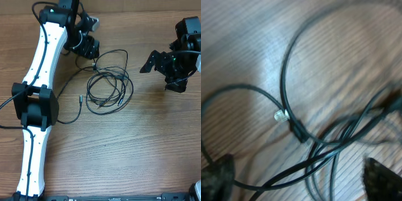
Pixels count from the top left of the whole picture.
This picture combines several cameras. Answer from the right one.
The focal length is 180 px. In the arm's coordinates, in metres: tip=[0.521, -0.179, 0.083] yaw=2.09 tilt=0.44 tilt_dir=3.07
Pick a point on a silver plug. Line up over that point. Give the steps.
Silver plug: at (280, 116)
Spot straight below the gripper: (278, 127)
Offset right in the image ≈ 0.002 m
Offset up in the image ≈ 0.012 m
Image right, in the arm's axes = (cos(yaw), sin(yaw)) = (cos(2.09), sin(2.09)) = (-0.496, 0.868)
Image up, in the arm's axes = (-sin(yaw), cos(yaw)) = (-0.868, -0.496)
Move = offset right × image right + offset up × image up = 0.002 × (-0.496, 0.868) + 0.012 × (-0.868, -0.496) = (-0.011, -0.004) m
New position = tip + move = (0.521, -0.179) + (-0.011, -0.004) = (0.510, -0.183) m
Distance to move = √((-0.011)² + (-0.004)²) = 0.012 m
Lined up before the move (within 0.02 m)? 0.012 < 0.02, so yes
